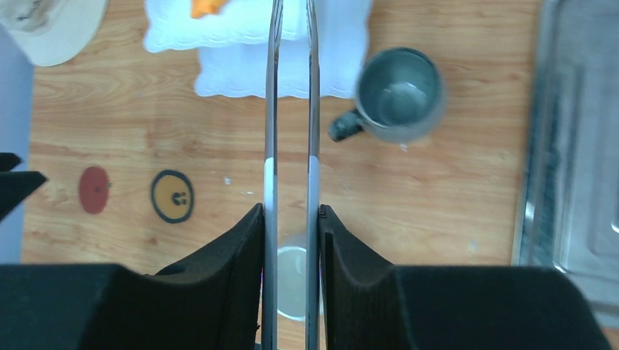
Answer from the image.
* **depth reading for pixel (38, 249):** 61.3 cm
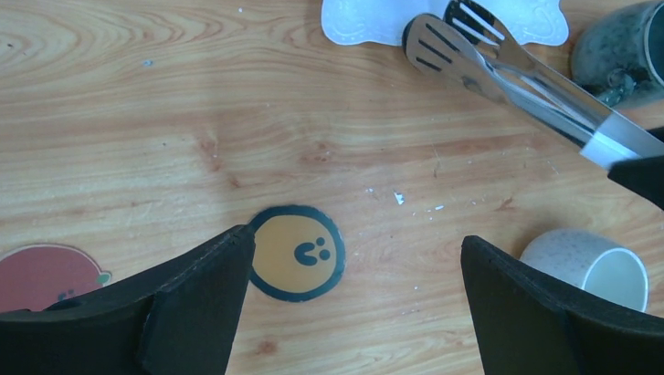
* **depth reading for pixel (343, 102):** 34.5 cm
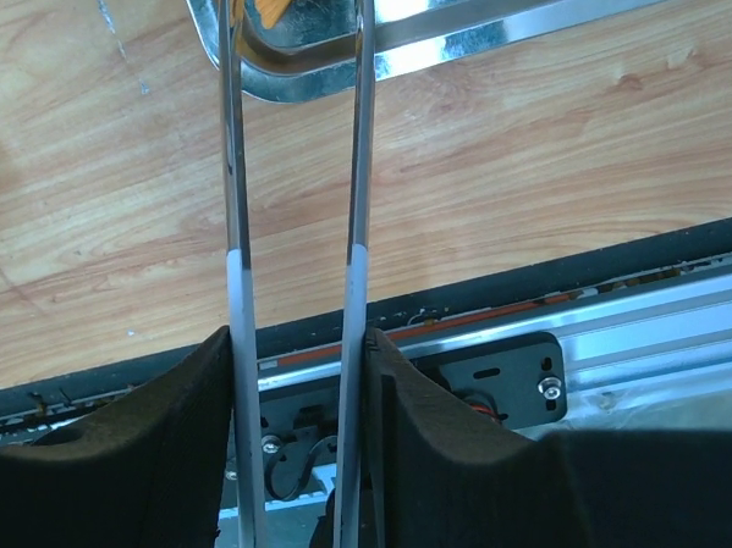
* **depth reading for pixel (273, 382):** 32.9 cm
